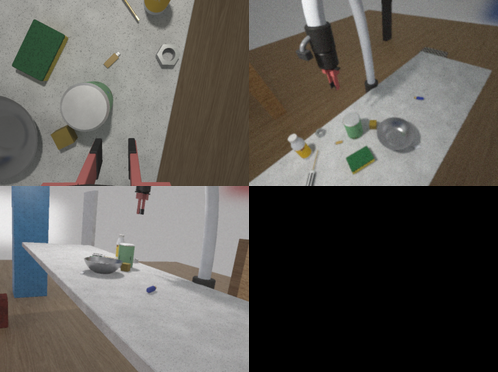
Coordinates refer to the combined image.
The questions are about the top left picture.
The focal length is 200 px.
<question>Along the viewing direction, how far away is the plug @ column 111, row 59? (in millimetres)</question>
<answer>391</answer>
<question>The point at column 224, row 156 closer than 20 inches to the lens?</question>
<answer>no</answer>
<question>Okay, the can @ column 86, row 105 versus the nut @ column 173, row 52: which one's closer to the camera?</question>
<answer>can</answer>
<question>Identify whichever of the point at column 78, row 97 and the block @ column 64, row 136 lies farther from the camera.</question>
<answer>block @ column 64, row 136</answer>
